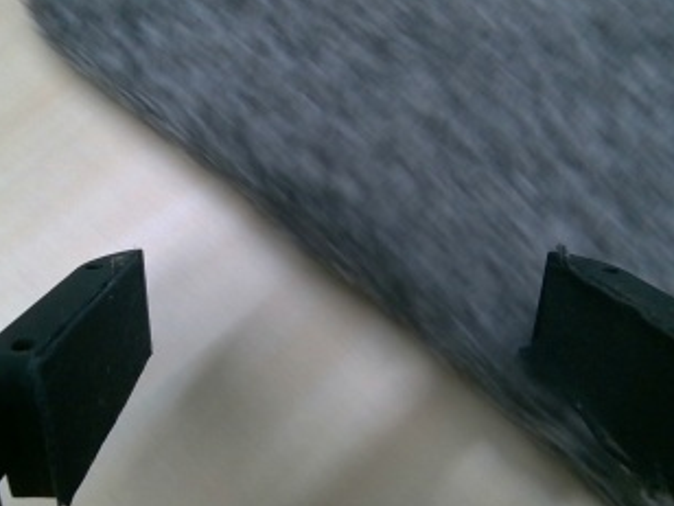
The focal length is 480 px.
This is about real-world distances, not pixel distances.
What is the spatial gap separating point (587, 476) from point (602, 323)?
0.036m

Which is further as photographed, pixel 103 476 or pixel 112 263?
pixel 103 476

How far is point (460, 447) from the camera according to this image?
11.4 cm

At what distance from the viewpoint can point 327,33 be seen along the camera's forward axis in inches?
5.68

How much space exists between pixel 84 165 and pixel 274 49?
66 mm

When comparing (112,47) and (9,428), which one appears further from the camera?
(112,47)

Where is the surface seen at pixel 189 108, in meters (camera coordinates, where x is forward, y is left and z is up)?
(0.136, 0.043, 0.042)

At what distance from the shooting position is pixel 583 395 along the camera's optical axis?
0.088 m

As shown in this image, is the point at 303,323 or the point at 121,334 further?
the point at 303,323

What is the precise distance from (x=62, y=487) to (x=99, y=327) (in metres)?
0.023

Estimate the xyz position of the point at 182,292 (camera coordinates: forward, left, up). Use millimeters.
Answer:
(122, 41, -10)

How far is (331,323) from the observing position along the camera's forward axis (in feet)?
0.401

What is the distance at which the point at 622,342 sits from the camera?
7.9cm

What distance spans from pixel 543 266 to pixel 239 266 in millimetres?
74

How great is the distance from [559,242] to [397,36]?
77 mm

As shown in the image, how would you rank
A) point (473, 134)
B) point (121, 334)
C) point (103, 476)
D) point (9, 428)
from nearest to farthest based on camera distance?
point (9, 428) → point (121, 334) → point (103, 476) → point (473, 134)

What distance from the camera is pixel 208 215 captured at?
0.428 ft

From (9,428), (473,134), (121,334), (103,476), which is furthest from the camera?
(473,134)

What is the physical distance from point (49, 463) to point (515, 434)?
9.7cm

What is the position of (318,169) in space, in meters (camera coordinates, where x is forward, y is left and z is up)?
(0.121, 0.005, 0.021)

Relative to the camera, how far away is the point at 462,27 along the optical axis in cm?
14.8

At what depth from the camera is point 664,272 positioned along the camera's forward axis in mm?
111

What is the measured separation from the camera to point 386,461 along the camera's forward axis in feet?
0.366
